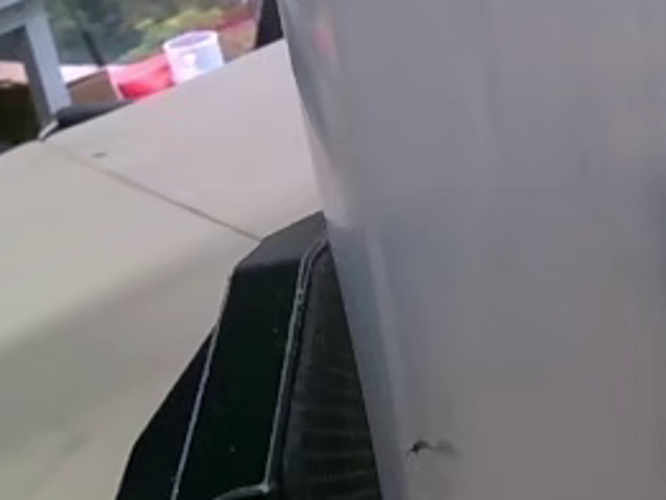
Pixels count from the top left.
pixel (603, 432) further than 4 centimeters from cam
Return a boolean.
True

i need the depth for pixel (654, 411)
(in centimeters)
8.1 centimeters.

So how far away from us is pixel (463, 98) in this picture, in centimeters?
7.3 centimeters.

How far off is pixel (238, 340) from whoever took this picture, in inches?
3.0 inches.

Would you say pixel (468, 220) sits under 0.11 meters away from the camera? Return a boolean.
True

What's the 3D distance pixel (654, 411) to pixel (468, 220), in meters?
0.023 meters.

